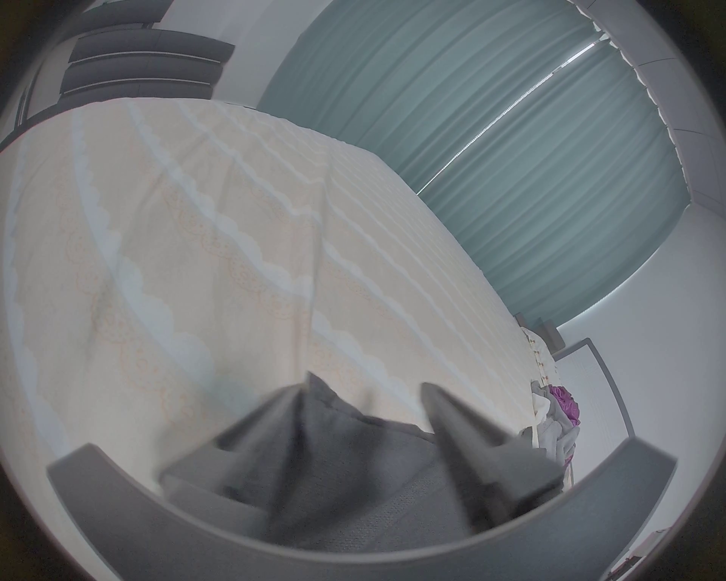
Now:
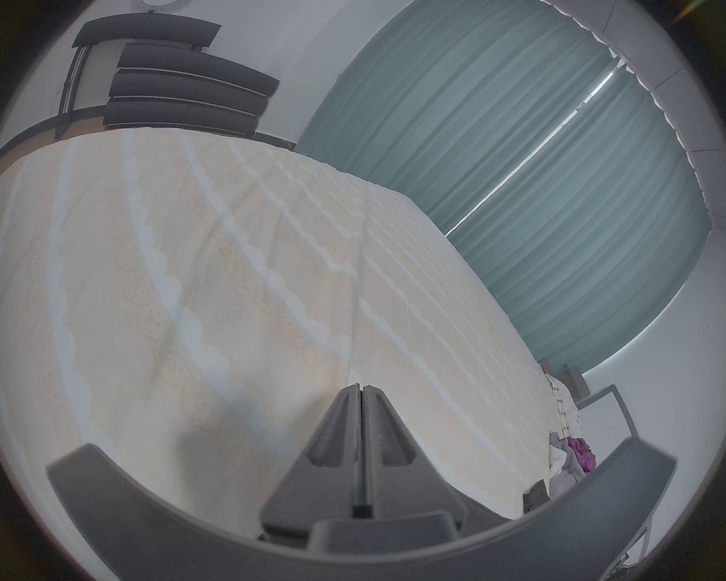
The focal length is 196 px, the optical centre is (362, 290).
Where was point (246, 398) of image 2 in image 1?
[193, 349]
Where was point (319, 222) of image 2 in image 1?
[277, 170]
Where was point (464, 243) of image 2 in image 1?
[436, 201]
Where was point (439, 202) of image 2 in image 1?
[409, 160]
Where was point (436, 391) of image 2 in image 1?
[416, 336]
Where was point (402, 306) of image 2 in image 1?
[372, 251]
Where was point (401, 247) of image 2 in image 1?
[369, 197]
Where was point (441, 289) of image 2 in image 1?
[414, 240]
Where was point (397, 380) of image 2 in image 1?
[372, 324]
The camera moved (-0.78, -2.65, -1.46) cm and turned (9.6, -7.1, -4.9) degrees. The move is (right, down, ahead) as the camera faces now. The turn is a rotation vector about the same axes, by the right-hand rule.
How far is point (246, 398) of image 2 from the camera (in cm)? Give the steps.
Match in image 1: (193, 349)
Lens distortion: too large to triangulate
Depth ≈ 9.1 cm
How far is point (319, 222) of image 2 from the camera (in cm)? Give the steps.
Match in image 1: (277, 170)
Lens distortion: too large to triangulate
Depth ≈ 25.3 cm
